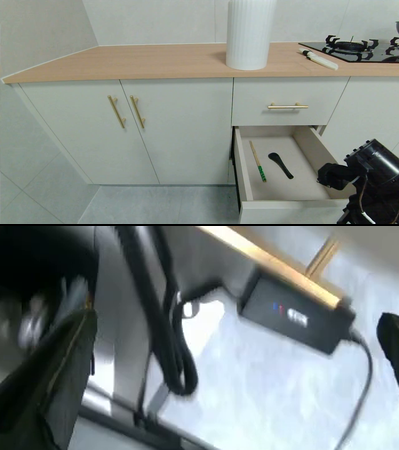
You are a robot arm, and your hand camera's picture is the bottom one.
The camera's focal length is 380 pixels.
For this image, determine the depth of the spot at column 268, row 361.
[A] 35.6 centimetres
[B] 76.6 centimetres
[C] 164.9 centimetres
[B]
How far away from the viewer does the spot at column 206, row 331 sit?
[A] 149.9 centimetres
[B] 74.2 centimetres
[B]
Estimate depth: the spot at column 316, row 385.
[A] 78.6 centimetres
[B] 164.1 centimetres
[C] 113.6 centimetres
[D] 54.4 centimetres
[A]
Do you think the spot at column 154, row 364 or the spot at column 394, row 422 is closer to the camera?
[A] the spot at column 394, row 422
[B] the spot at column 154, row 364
[B]
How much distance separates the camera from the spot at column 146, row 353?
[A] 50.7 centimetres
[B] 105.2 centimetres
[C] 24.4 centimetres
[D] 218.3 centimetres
[A]
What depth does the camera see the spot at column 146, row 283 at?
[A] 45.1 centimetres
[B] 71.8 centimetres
[A]
